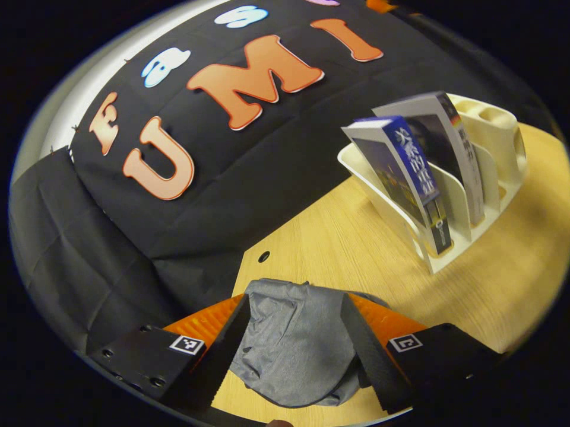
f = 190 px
### Need to know if the blue-spined book near (408, 178) is further from the camera than the wooden table near (339, 237). True or false?
False

### Distance from camera: which is greater, the point at (228, 239) or the grey schoolbag near (292, 350)?
The point at (228, 239)

### Estimate the true distance between the wooden table near (339, 237) and the point at (310, 307). Measure in inches.
Roughly 9.4 in

